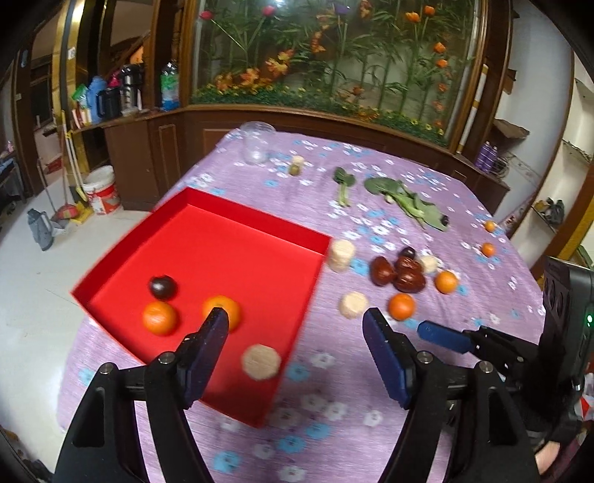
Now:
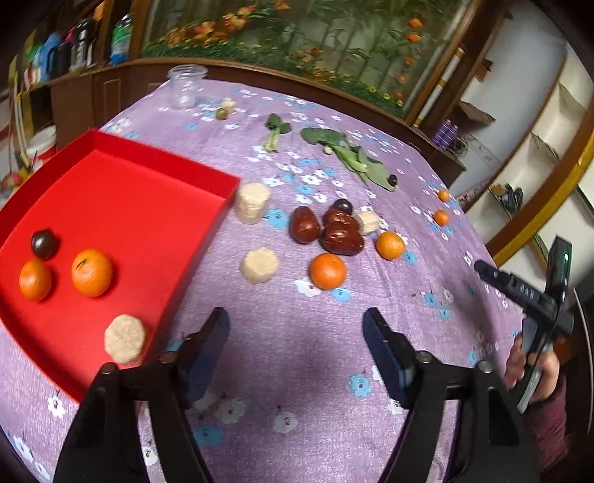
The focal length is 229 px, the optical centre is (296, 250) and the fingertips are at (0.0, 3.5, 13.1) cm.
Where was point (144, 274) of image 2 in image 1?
[265, 313]
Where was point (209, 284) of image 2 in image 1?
[315, 319]
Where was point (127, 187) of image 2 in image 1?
[232, 241]
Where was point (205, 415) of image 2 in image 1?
[316, 415]
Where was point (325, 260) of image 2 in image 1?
[399, 298]
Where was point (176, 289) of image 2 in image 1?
[295, 325]
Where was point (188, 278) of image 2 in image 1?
[302, 316]
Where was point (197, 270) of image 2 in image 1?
[305, 310]
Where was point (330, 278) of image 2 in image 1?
[403, 311]
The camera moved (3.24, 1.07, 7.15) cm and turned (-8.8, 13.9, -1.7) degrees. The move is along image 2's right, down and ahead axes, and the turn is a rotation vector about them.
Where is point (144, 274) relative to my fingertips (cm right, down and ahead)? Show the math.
In image 1: (265, 313)
Lens distortion: too large to triangulate
Depth by eye ≈ 15.5 cm
Right of the camera ≈ -12.3 cm
Down from the camera ≈ 2.0 cm
From the fingertips = (right, down, depth) - fingertips = (-12.3, 2.0, 15.5) - (0.0, 3.5, 13.1) = (-12.3, -1.5, 2.4) cm
Between the fingers? no
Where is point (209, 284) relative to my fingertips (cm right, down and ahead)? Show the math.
In image 1: (315, 319)
Lens distortion: too large to triangulate
Depth by eye ≈ 17.8 cm
Right of the camera ≈ -7.1 cm
Down from the camera ≈ 2.8 cm
From the fingertips = (right, down, depth) - fingertips = (-7.1, 2.8, 17.8) - (0.0, 3.5, 13.1) = (-7.1, -0.7, 4.7) cm
Between the fingers? no
